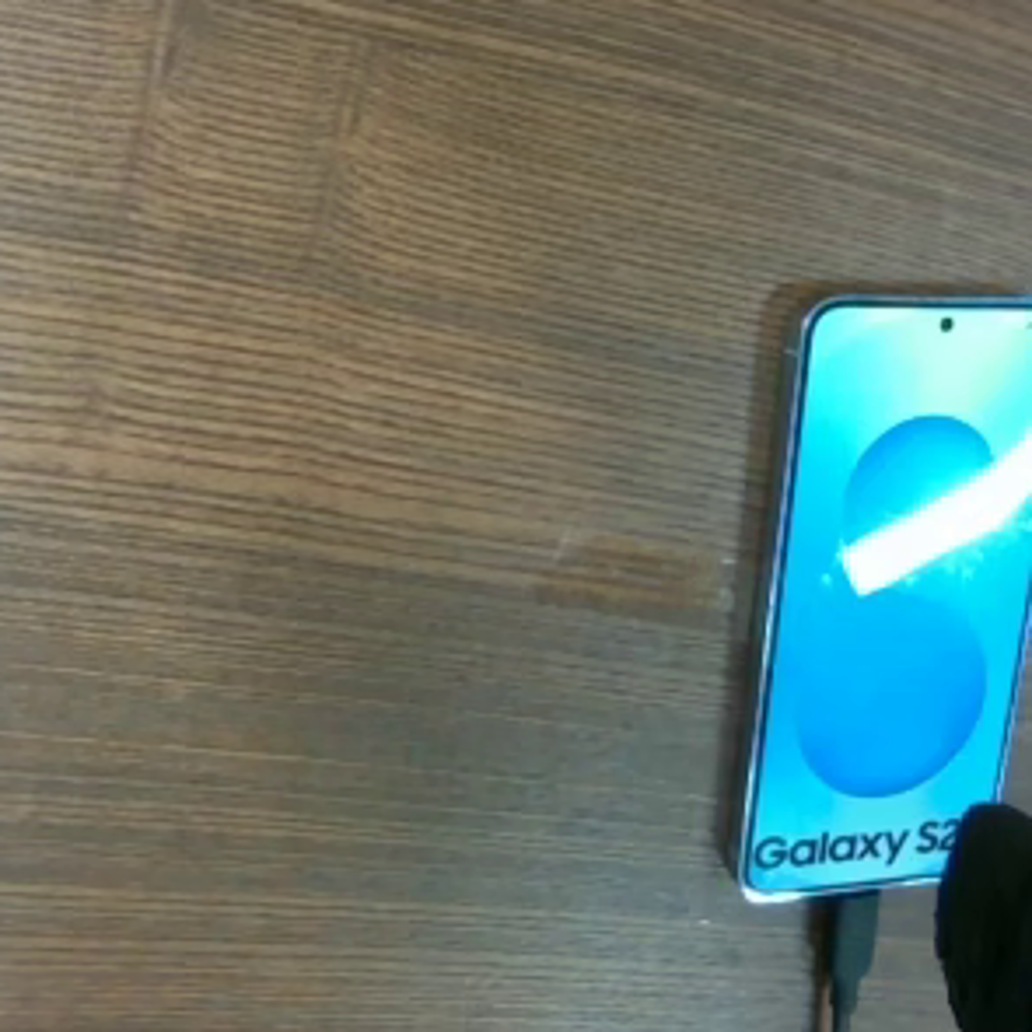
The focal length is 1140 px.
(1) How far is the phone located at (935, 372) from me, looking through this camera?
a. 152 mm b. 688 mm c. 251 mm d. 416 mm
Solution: c
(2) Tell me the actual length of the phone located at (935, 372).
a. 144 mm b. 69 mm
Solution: a
